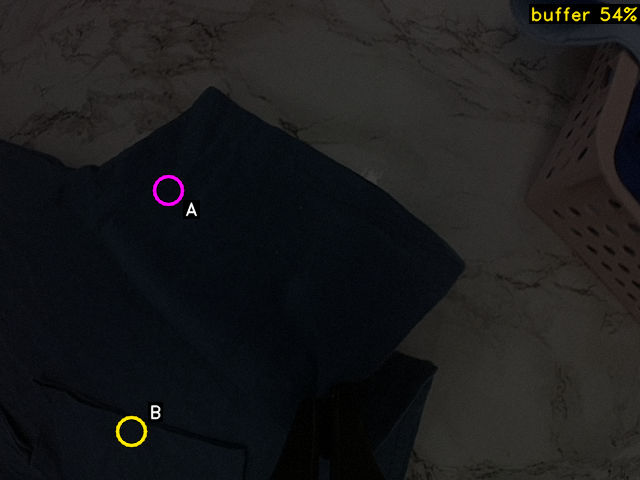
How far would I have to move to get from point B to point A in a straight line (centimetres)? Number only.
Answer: 16
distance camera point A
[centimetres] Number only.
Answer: 18
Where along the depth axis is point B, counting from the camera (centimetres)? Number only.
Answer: 18
